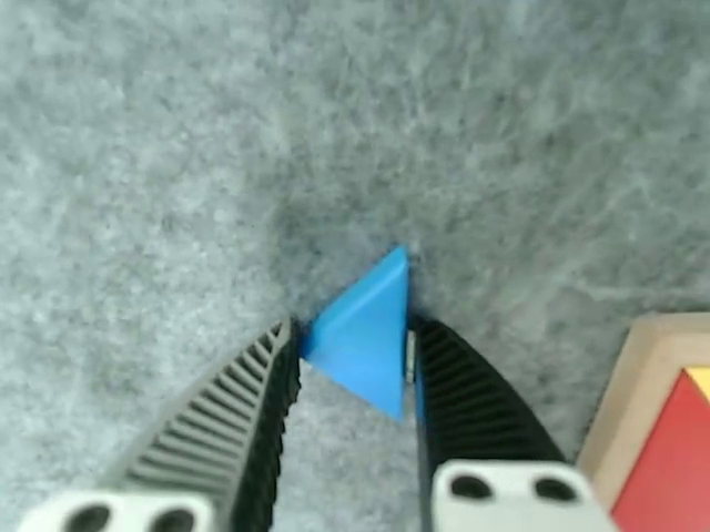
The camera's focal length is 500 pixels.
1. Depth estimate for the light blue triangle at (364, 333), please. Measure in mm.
108 mm
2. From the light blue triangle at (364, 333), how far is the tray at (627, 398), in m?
0.067 m
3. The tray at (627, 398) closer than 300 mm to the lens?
yes
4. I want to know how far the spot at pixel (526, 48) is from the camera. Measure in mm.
89 mm
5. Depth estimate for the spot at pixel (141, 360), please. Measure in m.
0.119 m
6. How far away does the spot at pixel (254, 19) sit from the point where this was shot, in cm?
8.5 cm
